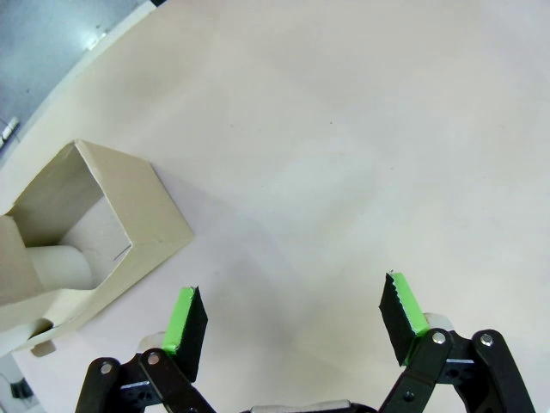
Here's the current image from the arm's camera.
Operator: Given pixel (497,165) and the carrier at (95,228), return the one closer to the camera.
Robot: pixel (497,165)
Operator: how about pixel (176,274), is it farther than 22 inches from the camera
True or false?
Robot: false
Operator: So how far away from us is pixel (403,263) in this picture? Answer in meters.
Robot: 0.226 meters
